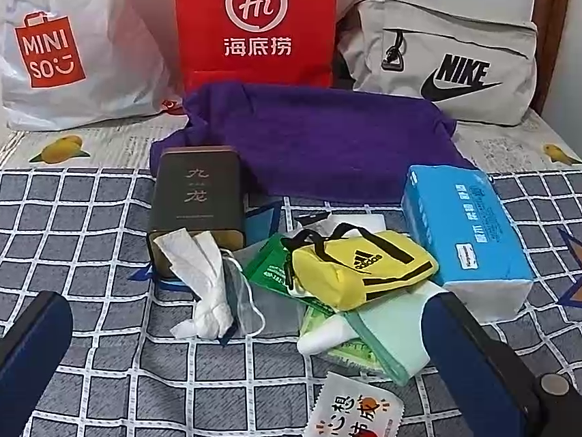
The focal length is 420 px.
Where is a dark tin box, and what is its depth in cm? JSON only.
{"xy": [196, 196], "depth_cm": 35.5}
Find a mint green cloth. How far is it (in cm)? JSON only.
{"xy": [391, 332], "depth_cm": 25.3}
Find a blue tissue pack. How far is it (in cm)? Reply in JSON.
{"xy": [462, 229], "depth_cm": 32.2}
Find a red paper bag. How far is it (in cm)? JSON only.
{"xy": [256, 2], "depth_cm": 54.3}
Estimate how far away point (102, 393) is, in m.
0.26
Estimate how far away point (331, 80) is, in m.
0.61
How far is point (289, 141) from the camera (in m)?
0.53
